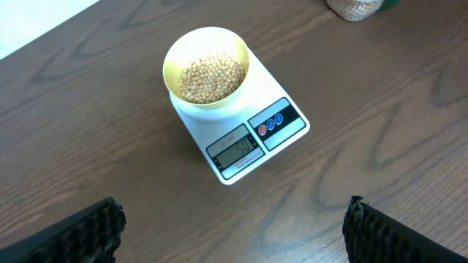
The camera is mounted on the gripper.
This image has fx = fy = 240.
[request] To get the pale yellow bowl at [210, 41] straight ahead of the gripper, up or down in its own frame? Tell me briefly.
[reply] Shift up.
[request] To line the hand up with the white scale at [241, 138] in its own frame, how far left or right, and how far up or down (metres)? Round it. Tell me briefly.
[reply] The gripper should go 0.01 metres right and 0.09 metres down.
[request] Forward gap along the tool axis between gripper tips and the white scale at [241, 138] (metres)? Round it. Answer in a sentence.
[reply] Along where the gripper points, the separation between its tips and the white scale at [241, 138] is 0.23 metres.
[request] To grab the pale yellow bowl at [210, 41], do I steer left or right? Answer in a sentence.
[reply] For alignment with the pale yellow bowl at [210, 41], the direction of travel is left.
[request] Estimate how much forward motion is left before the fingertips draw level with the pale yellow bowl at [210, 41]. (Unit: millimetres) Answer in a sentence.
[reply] The approach-axis offset between the TCP and the pale yellow bowl at [210, 41] is 295 millimetres.
